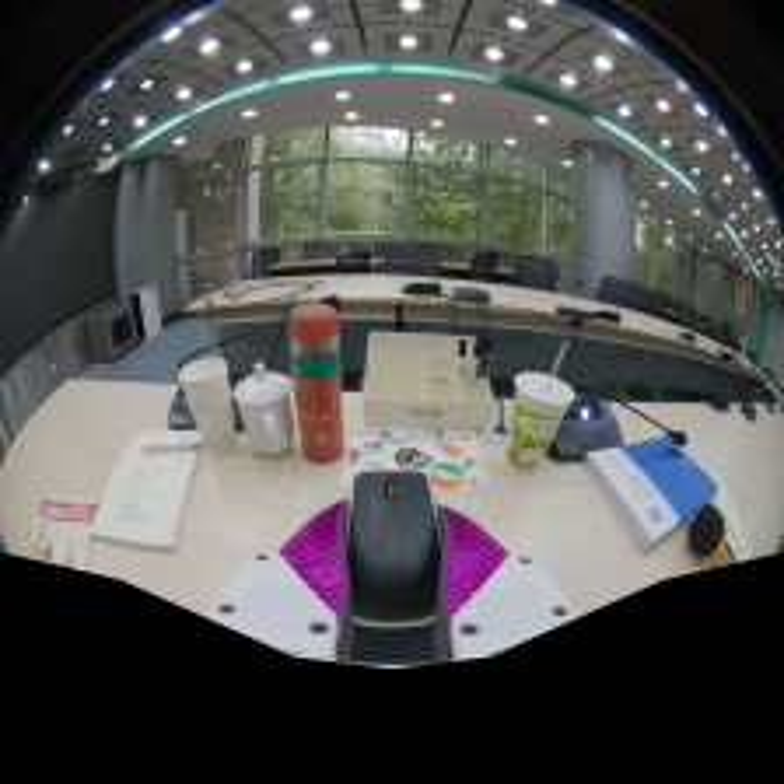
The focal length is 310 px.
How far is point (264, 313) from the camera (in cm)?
151.7
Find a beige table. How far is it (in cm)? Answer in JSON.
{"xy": [211, 554], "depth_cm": 27.7}
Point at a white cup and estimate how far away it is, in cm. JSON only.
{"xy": [208, 393], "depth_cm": 38.3}
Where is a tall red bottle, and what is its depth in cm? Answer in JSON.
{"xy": [316, 379], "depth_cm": 37.6}
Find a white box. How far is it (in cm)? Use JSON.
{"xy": [425, 379], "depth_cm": 54.3}
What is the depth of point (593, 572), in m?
0.261
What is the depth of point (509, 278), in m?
3.326
